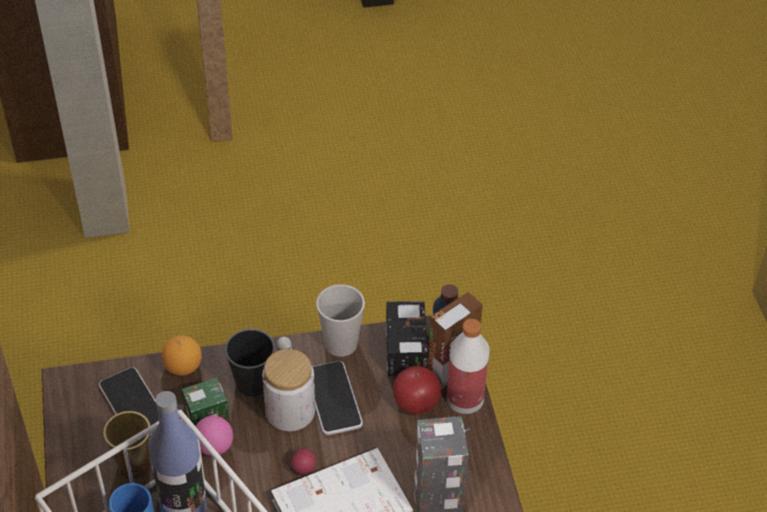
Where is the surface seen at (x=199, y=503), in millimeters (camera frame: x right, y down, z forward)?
(-296, 397, 2287)

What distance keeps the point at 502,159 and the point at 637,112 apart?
1.554 feet

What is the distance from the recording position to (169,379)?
8.223 ft

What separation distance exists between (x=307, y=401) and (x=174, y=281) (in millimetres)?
1572

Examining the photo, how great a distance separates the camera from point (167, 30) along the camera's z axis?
15.046 feet

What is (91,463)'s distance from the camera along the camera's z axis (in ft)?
7.236

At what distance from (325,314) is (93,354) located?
4.480ft

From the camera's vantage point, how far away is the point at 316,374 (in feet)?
8.232

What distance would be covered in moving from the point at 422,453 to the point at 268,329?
1647mm

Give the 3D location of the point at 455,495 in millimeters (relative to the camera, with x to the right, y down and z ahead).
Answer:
(114, 380, 2262)

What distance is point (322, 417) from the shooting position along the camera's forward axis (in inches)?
96.39

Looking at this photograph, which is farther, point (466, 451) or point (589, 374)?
point (589, 374)

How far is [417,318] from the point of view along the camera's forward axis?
99.12 inches

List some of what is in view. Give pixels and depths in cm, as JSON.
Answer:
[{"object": "phone", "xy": [129, 394], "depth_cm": 247.3}]

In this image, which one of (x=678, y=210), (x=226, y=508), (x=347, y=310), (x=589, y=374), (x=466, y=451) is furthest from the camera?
(x=678, y=210)

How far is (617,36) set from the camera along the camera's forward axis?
460.2cm

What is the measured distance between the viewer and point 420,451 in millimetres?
2201

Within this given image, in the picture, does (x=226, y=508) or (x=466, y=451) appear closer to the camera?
(x=466, y=451)
